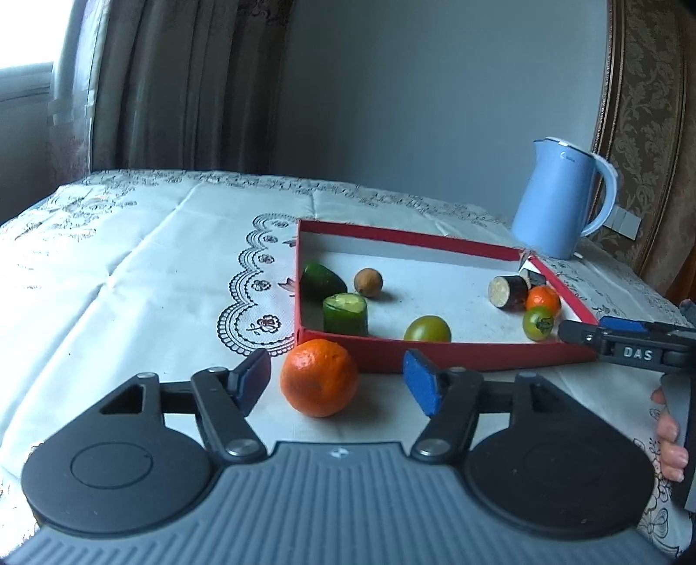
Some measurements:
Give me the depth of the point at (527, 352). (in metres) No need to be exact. Depth: 0.22 metres.
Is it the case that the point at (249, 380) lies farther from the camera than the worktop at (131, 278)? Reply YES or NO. NO
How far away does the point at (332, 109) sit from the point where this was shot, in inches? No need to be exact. 45 inches, roughly.
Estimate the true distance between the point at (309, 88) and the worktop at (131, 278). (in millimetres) Close to 1154 millimetres.
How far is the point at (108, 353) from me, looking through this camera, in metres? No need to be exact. It's about 0.17 metres away.
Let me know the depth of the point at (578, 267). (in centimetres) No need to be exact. It's 52 centimetres away.
